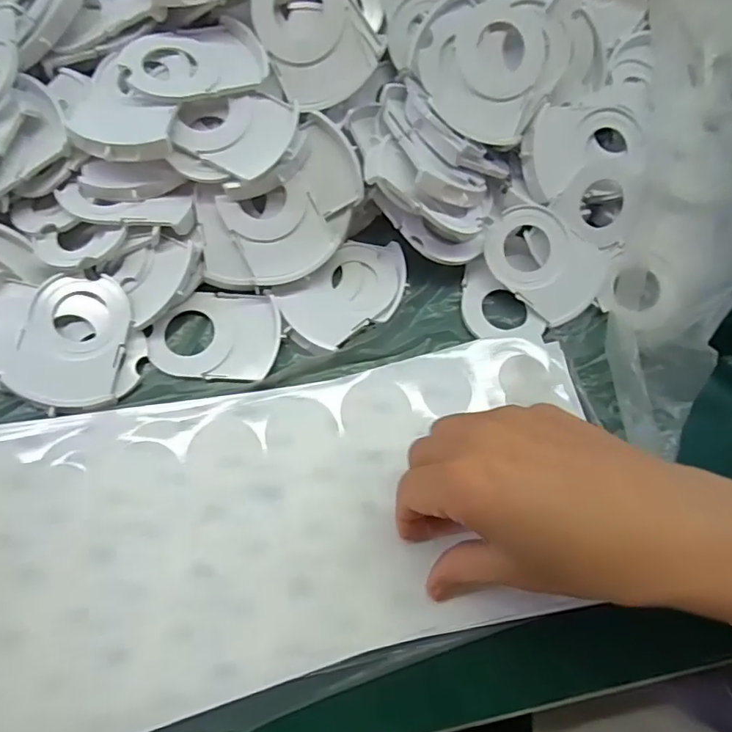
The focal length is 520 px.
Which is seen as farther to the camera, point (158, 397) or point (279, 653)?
point (158, 397)

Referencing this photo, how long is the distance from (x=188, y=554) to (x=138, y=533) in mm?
27

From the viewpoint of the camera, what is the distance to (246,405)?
28.7 cm

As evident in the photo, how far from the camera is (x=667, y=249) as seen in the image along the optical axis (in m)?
0.32

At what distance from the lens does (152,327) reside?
0.993ft

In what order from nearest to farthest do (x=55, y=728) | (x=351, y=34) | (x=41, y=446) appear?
(x=55, y=728), (x=41, y=446), (x=351, y=34)

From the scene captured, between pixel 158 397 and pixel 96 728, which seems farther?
pixel 158 397

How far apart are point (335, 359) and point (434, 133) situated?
0.460ft

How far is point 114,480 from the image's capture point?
10.37 inches

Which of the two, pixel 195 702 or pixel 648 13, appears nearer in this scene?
pixel 195 702

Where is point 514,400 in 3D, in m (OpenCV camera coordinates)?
(0.085, 0.020, 0.299)

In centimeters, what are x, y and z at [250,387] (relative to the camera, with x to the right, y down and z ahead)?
(-6.6, 1.2, 29.4)

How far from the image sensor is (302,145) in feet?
0.98

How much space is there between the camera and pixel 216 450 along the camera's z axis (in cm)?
27.6

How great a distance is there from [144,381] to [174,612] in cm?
12.3

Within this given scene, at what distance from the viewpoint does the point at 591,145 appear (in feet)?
1.08

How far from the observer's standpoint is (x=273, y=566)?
0.26m

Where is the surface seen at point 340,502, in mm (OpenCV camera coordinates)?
(-13, 71, 269)

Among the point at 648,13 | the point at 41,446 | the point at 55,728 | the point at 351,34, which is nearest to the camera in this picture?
the point at 55,728

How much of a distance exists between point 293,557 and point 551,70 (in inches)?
12.48

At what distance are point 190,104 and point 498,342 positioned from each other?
226 mm

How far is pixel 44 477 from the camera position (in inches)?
10.35

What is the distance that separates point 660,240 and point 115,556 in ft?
1.18
